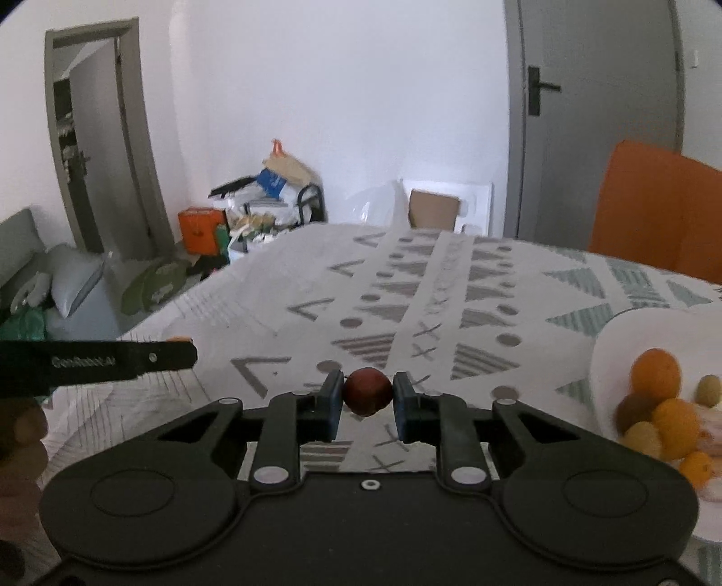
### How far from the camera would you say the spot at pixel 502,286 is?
Approx. 31.6 centimetres.

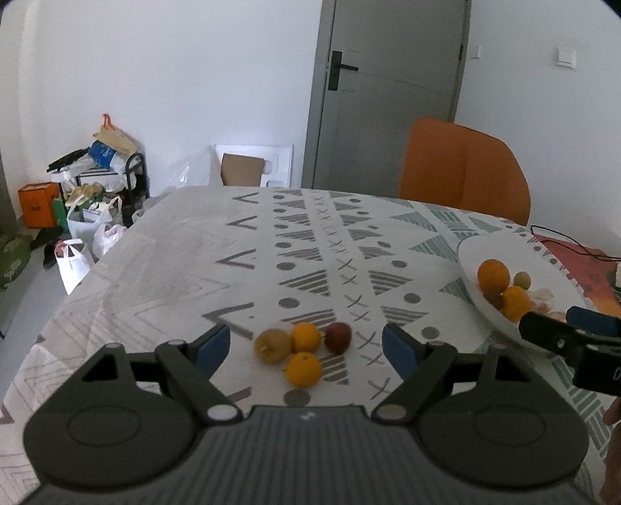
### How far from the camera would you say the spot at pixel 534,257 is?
Approx. 32.2 centimetres.

